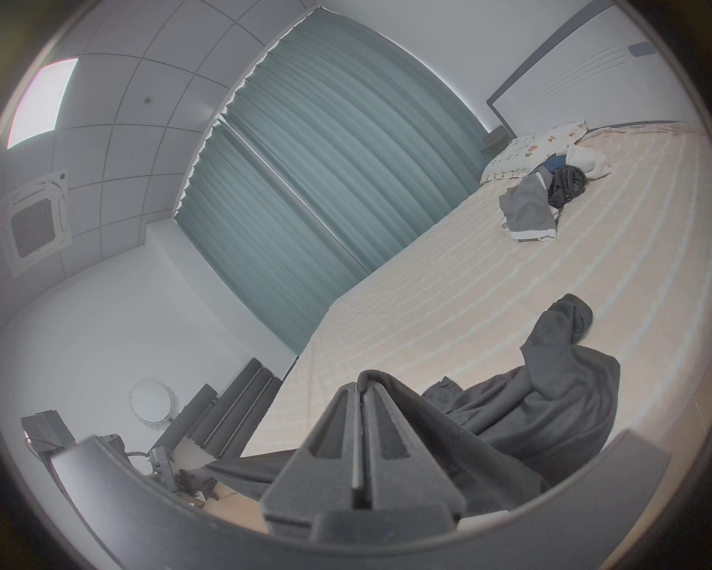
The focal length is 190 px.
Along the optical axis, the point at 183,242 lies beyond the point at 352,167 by 0.60 m.
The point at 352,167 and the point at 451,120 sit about 0.98 m from each other.
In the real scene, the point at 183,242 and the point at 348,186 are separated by 2.48 m, point to point.
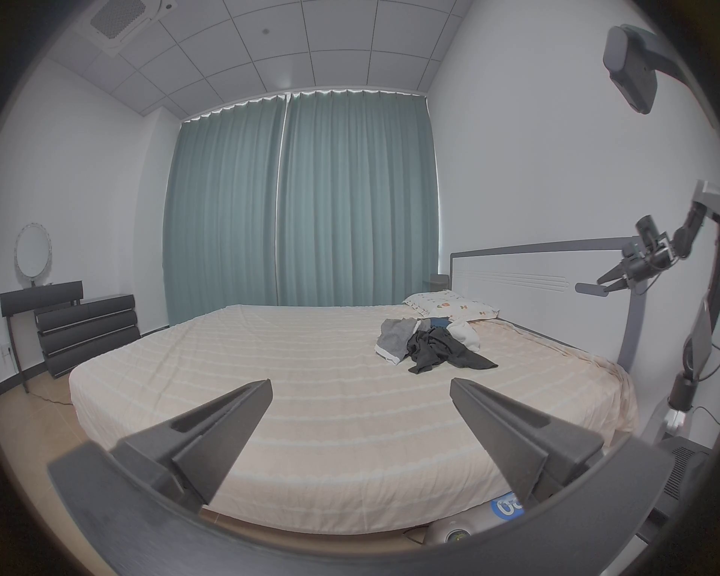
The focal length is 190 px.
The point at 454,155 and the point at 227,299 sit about 2.75 m from each other.
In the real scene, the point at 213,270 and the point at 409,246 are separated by 2.19 m, point to point.
